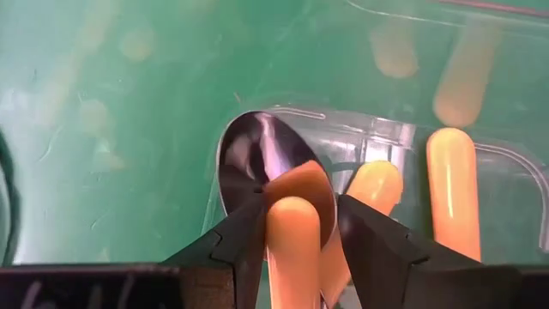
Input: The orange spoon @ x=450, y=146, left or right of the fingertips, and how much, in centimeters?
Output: 5.9 to the right
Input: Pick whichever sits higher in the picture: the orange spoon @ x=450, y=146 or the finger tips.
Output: the orange spoon @ x=450, y=146
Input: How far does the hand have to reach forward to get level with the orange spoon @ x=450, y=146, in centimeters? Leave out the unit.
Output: 0.8
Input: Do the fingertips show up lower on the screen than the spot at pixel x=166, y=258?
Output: no
